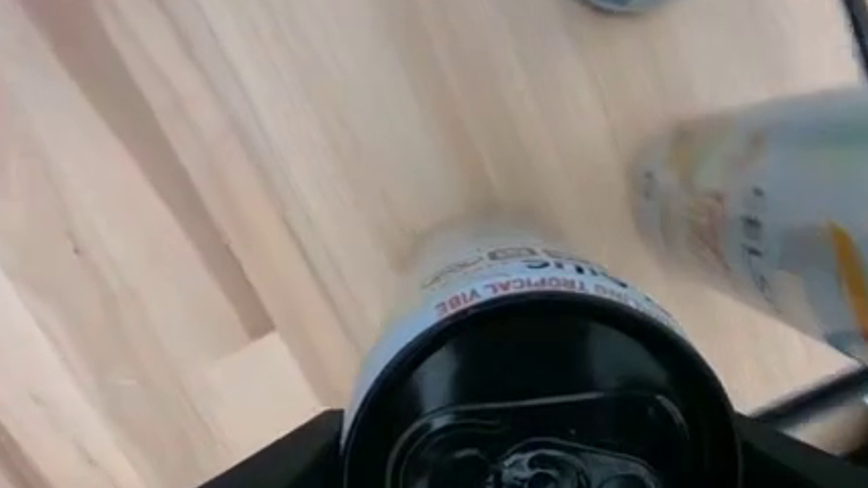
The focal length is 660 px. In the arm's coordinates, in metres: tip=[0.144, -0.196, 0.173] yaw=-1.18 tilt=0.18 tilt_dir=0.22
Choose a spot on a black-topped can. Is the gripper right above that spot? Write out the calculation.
Black-topped can: pixel (539, 468)
Where the gripper would land: (537, 430)
Offset right in the picture ≈ -0.002 m
Offset up in the picture ≈ 0.001 m
Picture right, in the arm's axes = (cos(yaw), sin(yaw)) = (cos(-1.18), sin(-1.18)) = (0.381, -0.925)
Picture up, in the arm's axes = (-sin(yaw), cos(yaw)) = (0.925, 0.381)
Move = offset right × picture right + offset up × picture up = -0.002 × (0.381, -0.925) + 0.001 × (0.925, 0.381) = (0.000, 0.002) m
New position = tip + move = (0.144, -0.196) + (0.000, 0.002) = (0.144, -0.194) m
Length of the move = √(0.000² + 0.002²) = 0.002 m
Lined up (within 0.02 m)? 0.002 < 0.02, so yes
